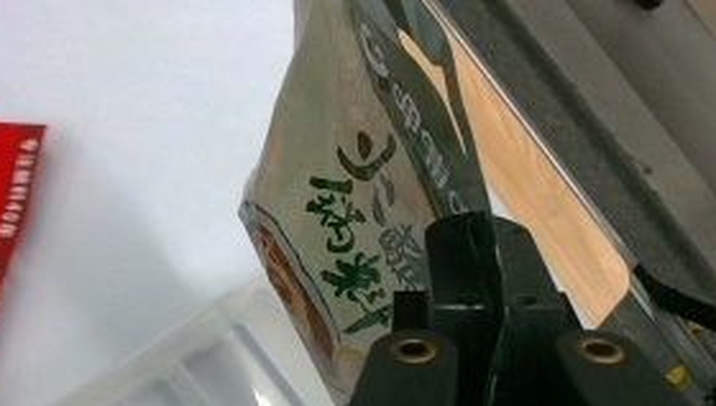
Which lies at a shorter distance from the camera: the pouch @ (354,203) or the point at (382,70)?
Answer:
the point at (382,70)
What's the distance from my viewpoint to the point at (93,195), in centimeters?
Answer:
33.3 cm
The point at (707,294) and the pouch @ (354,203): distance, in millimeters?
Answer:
1480 mm
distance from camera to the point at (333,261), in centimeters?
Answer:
16.6 cm
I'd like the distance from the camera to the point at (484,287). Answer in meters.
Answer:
0.082 m
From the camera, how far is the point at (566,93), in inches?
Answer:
55.5 in
